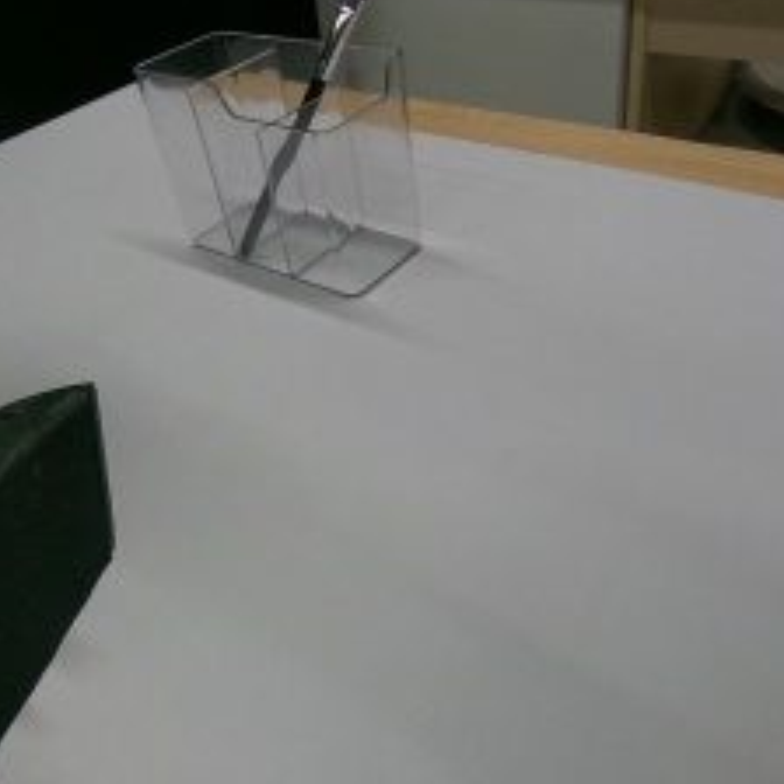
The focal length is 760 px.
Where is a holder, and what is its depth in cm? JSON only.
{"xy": [334, 246], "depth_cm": 35.4}
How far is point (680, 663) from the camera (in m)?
0.210
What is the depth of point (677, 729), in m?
0.196
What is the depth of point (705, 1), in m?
1.337
